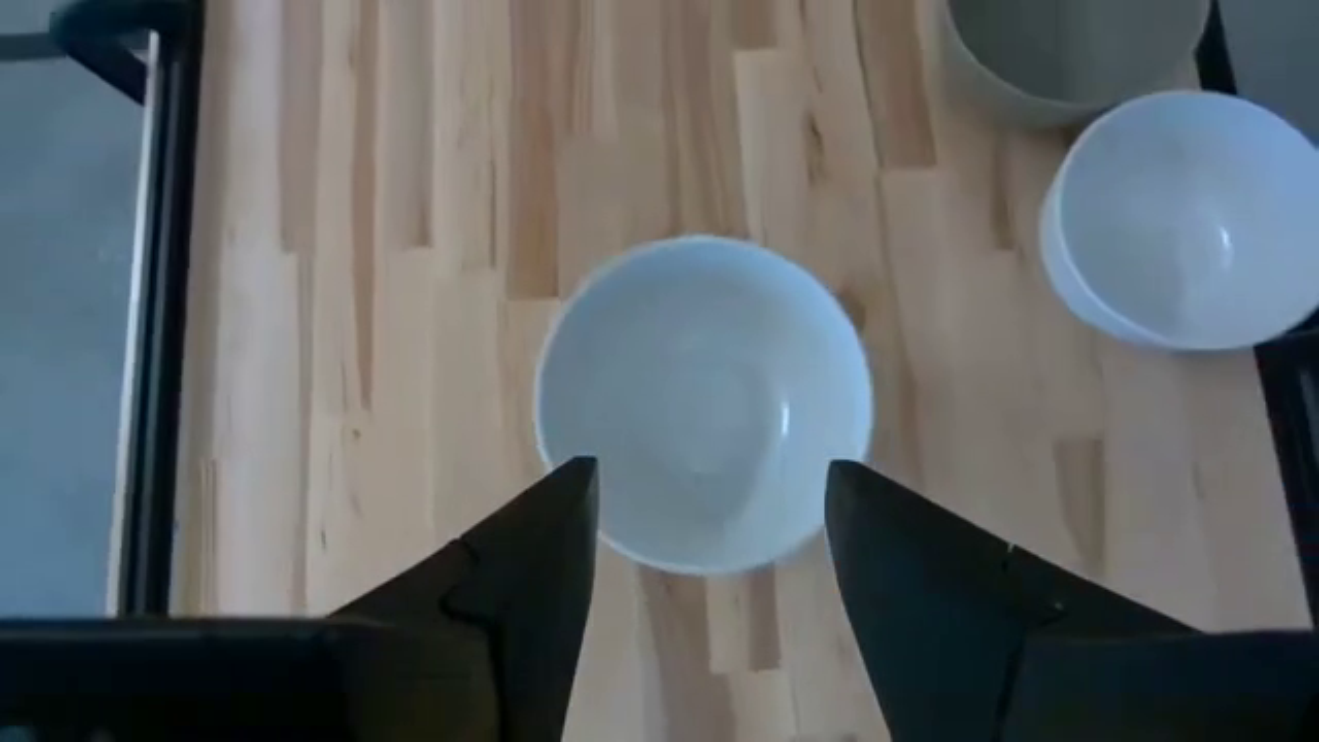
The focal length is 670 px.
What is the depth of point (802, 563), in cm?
42.5
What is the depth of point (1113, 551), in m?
0.414
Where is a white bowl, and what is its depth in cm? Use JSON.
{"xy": [703, 374], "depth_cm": 37.1}
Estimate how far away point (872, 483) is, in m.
0.094
